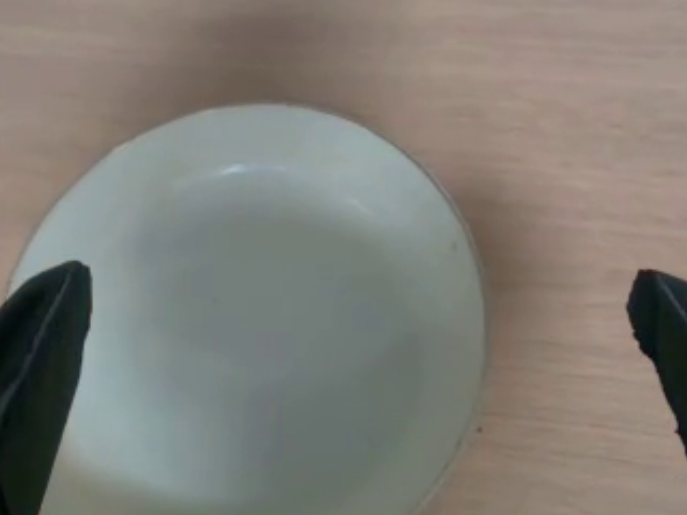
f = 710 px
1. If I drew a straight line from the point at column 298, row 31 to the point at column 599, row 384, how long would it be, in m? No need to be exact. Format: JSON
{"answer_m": 0.16}
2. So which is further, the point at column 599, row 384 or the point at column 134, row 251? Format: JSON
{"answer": "point at column 134, row 251"}
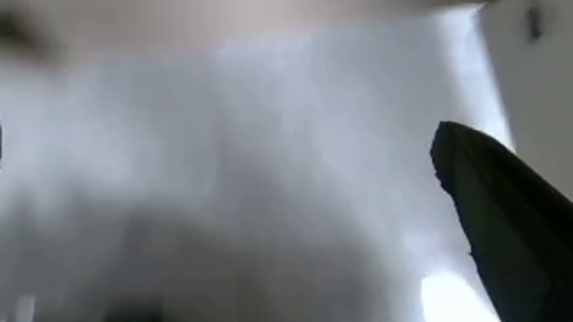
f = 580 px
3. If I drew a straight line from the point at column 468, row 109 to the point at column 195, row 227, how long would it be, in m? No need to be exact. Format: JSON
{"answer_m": 0.32}
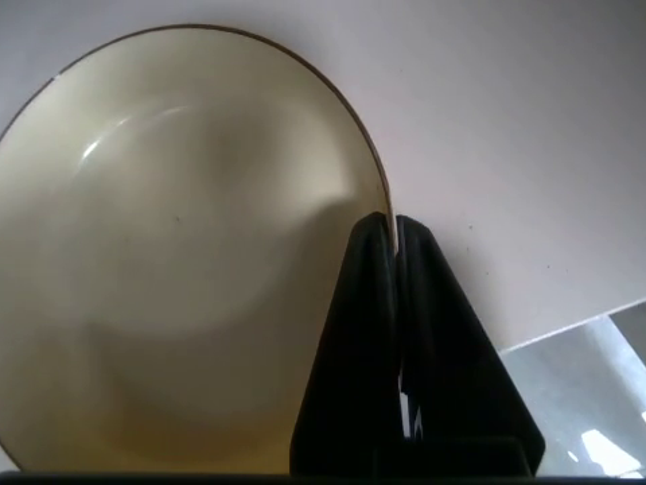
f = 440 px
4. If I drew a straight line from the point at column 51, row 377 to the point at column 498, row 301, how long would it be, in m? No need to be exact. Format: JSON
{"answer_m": 0.15}
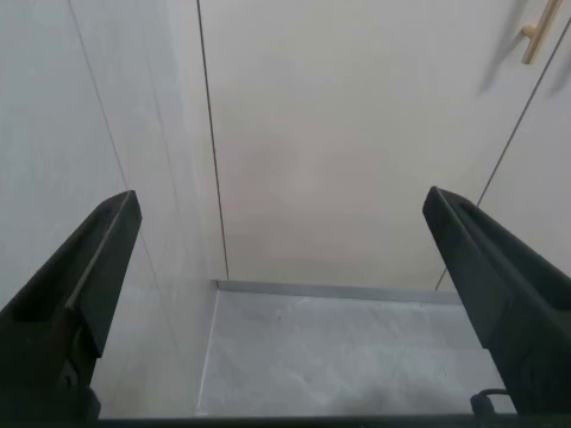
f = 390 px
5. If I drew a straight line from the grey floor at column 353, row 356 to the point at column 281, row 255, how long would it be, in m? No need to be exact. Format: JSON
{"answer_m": 0.26}
